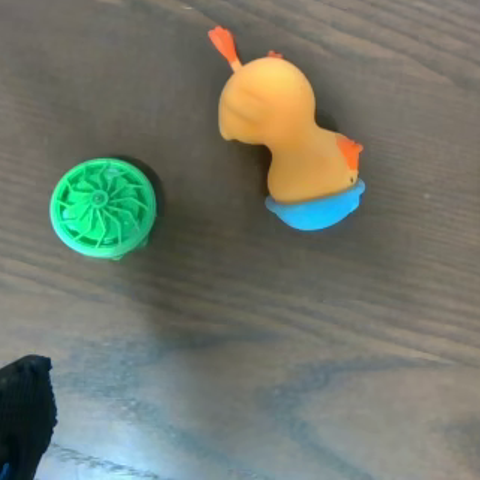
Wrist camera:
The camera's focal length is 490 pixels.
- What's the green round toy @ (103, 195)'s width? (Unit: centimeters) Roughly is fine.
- Approximately 5 cm.
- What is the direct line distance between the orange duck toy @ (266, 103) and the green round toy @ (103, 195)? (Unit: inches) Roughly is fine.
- Approximately 4 in.
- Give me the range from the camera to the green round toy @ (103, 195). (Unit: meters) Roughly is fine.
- Approximately 0.24 m.
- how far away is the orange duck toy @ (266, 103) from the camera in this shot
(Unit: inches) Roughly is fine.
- Approximately 10 in.
